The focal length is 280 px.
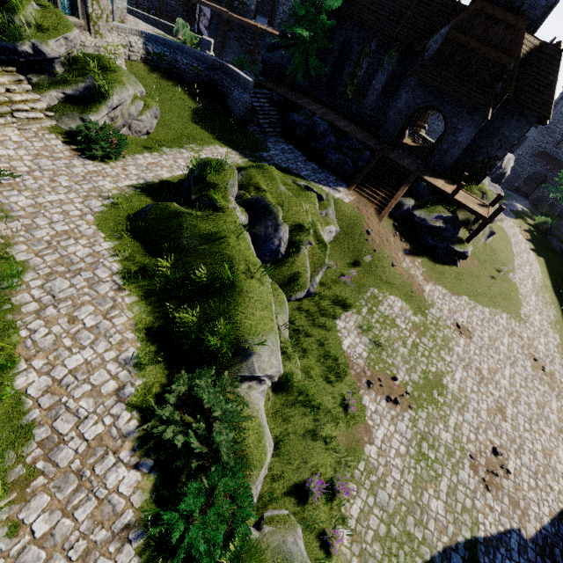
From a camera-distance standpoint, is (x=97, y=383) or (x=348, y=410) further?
(x=348, y=410)

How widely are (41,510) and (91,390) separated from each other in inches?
82.8

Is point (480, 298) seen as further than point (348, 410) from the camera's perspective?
Yes

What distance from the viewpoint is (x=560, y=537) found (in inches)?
419

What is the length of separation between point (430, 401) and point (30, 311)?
14786 mm

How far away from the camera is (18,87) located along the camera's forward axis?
1112 centimetres

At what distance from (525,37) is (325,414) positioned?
2700cm

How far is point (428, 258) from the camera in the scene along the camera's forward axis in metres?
20.6

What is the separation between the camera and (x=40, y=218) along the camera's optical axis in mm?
8641

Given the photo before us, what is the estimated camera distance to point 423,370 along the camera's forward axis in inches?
541

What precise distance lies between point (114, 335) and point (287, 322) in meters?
5.94

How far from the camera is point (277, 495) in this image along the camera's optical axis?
8.04m

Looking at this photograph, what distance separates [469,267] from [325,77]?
20866mm

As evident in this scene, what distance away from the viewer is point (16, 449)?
543cm

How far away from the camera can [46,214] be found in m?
8.84

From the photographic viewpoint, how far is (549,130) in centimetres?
4209

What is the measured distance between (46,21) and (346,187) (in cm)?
1697

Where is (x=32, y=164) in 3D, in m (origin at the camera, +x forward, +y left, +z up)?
(10.14, 8.98, 4.23)

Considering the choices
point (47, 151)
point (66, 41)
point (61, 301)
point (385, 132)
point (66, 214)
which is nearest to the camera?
point (61, 301)

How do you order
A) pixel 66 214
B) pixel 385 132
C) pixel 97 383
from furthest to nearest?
pixel 385 132, pixel 66 214, pixel 97 383

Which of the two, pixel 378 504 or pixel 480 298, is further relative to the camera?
pixel 480 298

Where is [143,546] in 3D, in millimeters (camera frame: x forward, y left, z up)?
(5355, 2619, -5046)

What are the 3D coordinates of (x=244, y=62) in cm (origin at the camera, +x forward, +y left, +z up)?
(2600, 345, 2027)
